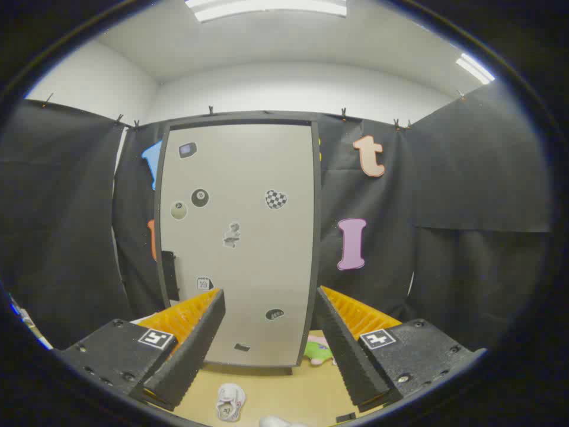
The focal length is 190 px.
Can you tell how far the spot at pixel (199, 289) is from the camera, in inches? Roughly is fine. 16
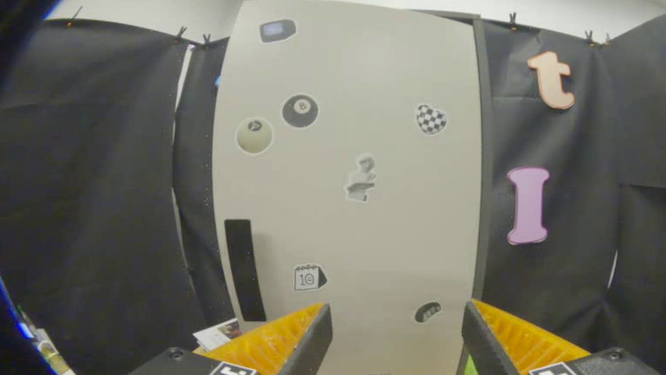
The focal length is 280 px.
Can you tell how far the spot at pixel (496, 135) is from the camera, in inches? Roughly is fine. 33
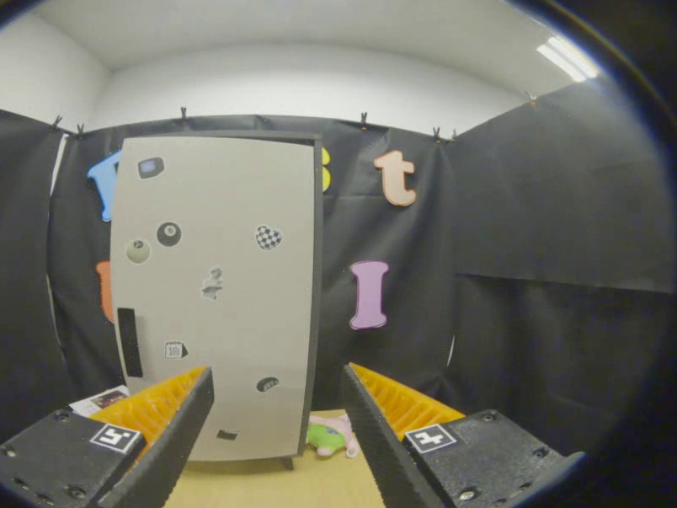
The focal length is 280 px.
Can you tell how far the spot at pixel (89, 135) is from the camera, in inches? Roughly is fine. 29
